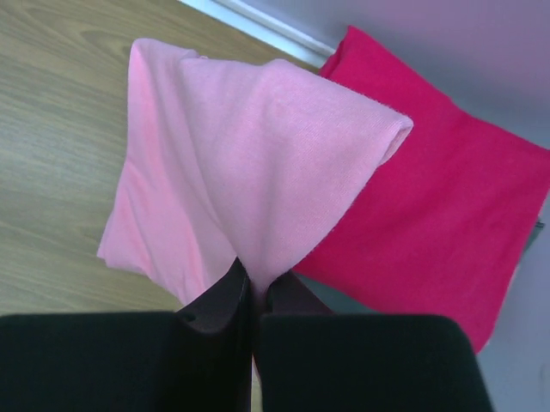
[INFO] distance from camera to point (295, 97): 129 mm
[INFO] point-to-point distance point (516, 157)–point (84, 204): 415 mm
[INFO] sensor-to-point (489, 357) distance: 403 mm
